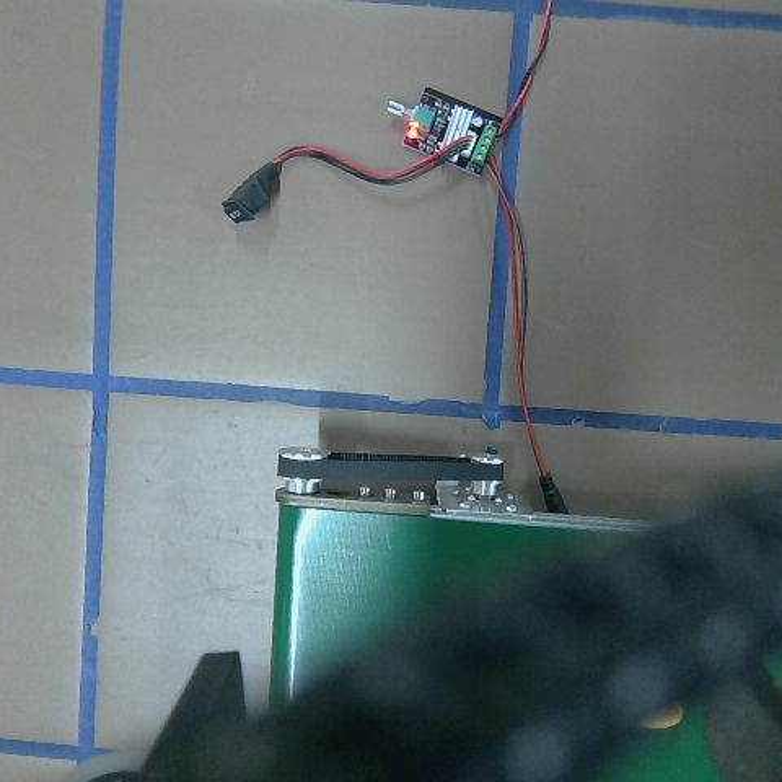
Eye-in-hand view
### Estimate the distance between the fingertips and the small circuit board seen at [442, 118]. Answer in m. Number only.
0.351

